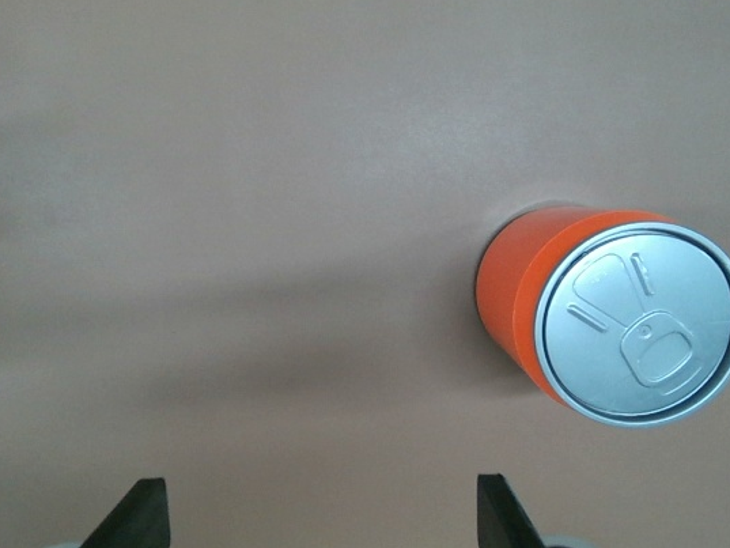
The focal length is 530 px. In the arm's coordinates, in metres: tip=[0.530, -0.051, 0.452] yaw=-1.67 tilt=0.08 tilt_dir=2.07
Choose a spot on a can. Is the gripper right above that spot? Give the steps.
Can: pixel (619, 309)
Going straight down, the gripper lands at: (369, 281)
Gap right in the picture ≈ 0.203 m
Gap up in the picture ≈ 0.004 m
Picture right, in the arm's axes = (cos(yaw), sin(yaw)) = (cos(-1.67), sin(-1.67)) = (-0.099, -0.995)
Picture up, in the arm's axes = (-sin(yaw), cos(yaw)) = (0.995, -0.099)
Move = gap right * picture right + gap up * picture up = 0.203 * (-0.099, -0.995) + 0.004 * (0.995, -0.099) = (-0.016, -0.202) m
Goal = tip + move = (0.530, -0.051) + (-0.016, -0.202) = (0.514, -0.253) m
Distance to move = sqrt((-0.016)^2 + (-0.202)^2) = 0.203 m
Lined up (within 0.02 m)? 0.203 >= 0.02, so no
